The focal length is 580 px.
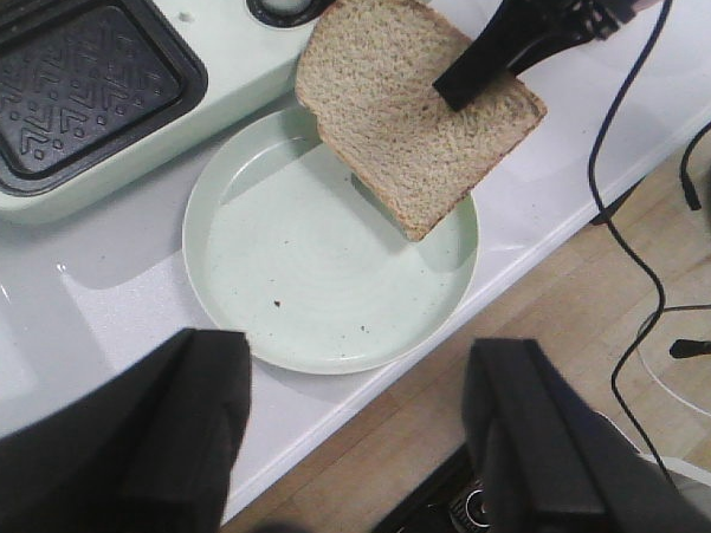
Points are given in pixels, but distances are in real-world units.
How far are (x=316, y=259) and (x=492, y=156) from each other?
129 millimetres

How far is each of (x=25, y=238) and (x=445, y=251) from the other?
26.9cm

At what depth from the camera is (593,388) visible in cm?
110.1

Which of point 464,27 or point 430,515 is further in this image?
point 430,515

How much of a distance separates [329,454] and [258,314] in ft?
2.501

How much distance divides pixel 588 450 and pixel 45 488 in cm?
6.8

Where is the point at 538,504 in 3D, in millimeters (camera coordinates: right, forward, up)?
(23, 74, -29)

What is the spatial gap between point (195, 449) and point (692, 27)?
1.677ft

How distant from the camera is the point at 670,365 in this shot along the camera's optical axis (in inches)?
43.93

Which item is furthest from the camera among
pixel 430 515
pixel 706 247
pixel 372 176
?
pixel 706 247

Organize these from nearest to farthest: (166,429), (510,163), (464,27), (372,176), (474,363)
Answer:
(166,429) → (474,363) → (372,176) → (510,163) → (464,27)

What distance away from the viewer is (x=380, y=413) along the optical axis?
3.542 ft

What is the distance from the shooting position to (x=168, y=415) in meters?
0.089

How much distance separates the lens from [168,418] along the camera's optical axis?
88 millimetres

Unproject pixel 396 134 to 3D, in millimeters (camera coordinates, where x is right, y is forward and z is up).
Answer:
(24, 332, 77)

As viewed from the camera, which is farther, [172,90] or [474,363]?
[172,90]

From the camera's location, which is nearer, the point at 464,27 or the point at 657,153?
the point at 657,153

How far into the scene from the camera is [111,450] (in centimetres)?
7.6

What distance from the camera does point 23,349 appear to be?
354mm

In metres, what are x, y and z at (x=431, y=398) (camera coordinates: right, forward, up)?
(0.141, 1.090, -0.246)

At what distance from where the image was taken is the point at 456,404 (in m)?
1.088

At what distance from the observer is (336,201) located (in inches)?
15.13

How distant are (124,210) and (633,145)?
0.353 metres
